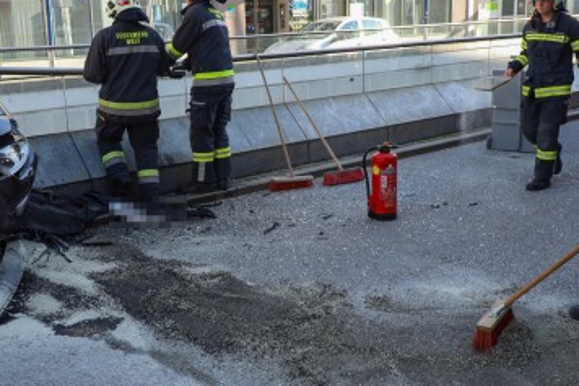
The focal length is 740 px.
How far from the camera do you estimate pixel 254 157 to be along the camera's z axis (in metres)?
7.94

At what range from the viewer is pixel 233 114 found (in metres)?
8.06

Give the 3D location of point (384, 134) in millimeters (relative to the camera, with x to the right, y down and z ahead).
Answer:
(1156, -718, 9132)

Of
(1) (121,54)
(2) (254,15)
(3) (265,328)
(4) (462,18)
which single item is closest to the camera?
(3) (265,328)

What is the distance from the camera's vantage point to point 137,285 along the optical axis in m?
4.99

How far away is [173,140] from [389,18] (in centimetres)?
2473

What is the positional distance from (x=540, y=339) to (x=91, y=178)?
4108mm

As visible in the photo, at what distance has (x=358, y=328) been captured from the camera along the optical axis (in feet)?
14.3

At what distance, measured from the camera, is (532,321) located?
4438 millimetres

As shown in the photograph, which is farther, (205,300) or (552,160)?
(552,160)

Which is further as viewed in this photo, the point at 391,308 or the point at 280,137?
the point at 280,137

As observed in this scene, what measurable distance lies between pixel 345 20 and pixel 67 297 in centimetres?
1236

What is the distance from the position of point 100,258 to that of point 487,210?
345 cm

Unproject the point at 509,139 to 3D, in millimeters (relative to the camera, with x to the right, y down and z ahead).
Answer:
(2660, -654, 9139)

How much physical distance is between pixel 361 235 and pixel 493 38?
20.9 feet

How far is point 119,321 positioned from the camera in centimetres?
440

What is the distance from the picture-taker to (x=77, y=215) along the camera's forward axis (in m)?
6.04

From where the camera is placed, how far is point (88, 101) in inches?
273

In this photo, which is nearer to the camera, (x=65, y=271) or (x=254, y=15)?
(x=65, y=271)

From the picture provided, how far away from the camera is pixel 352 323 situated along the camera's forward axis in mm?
4420

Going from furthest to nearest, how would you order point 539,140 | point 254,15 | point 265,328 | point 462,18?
point 462,18
point 254,15
point 539,140
point 265,328

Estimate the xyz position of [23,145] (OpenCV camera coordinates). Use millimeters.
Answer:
(-1867, -331, 5113)

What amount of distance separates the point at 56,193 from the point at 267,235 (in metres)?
1.89
